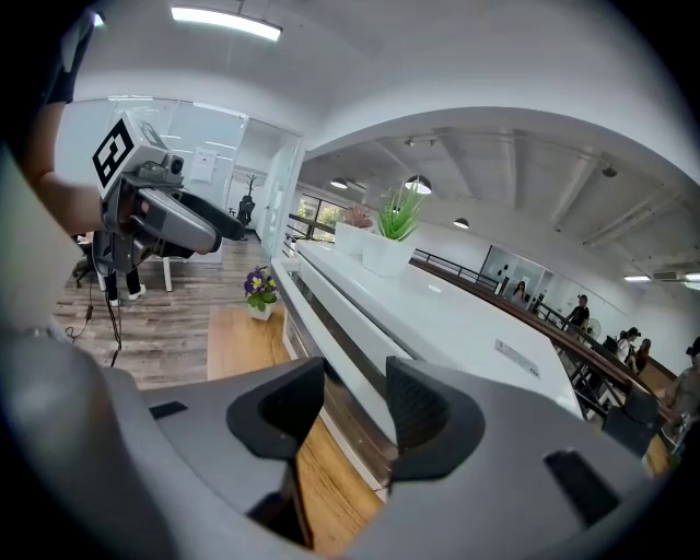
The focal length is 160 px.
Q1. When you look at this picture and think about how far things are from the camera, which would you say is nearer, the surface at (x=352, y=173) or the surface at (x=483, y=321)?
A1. The surface at (x=483, y=321), by the look of it.

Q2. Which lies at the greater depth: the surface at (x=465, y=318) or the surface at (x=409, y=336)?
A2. The surface at (x=465, y=318) sits farther back.

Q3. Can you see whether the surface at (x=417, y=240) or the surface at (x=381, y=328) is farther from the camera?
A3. I think the surface at (x=417, y=240).

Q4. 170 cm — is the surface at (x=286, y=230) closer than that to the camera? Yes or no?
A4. No

